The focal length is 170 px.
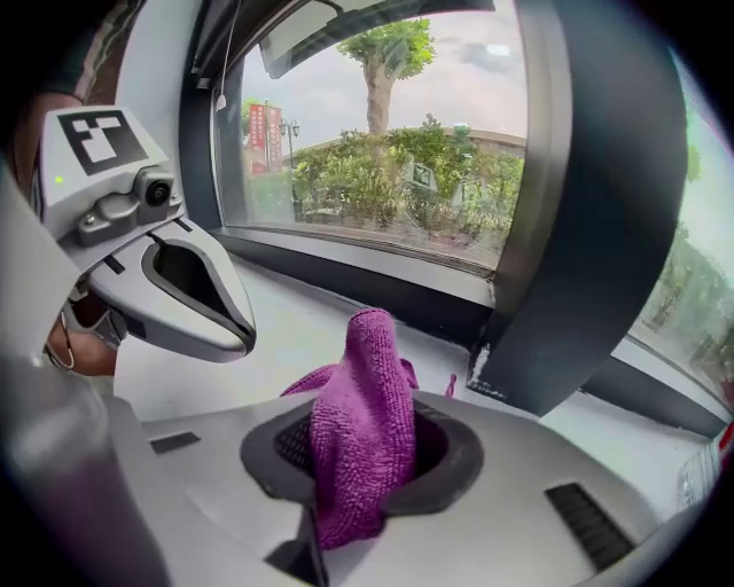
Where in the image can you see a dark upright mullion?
(579, 219)

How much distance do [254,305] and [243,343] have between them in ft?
0.486

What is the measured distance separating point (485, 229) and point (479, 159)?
81mm

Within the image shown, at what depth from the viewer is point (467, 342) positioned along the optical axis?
0.497ft

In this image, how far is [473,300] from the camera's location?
13.4 centimetres

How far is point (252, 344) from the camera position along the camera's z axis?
9.7cm

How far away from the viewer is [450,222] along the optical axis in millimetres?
193

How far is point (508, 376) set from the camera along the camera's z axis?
0.306 ft

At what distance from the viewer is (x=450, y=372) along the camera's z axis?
0.443 feet

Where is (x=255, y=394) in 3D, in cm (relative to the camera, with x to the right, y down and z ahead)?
(-9.0, 7.7, 11.4)

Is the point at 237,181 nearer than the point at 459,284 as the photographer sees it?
No

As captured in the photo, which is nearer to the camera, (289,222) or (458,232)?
(458,232)

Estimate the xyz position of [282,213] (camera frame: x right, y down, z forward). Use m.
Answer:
(-0.202, -0.204, 0.364)

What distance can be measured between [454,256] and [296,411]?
0.226 meters

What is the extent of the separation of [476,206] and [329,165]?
0.239m

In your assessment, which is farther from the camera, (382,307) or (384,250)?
(384,250)

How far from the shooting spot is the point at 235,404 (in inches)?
4.13

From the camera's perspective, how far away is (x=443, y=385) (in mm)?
125
